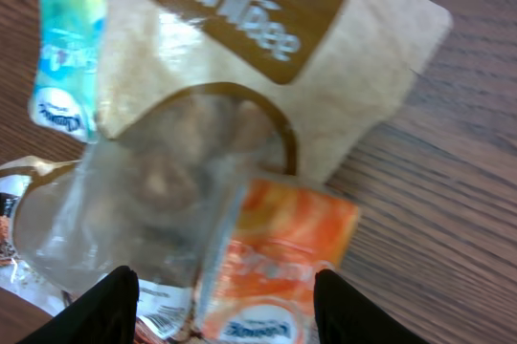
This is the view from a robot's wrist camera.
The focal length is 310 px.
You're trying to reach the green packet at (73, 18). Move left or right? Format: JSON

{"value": "left"}

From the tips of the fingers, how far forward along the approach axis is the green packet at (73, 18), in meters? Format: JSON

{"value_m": 0.094}

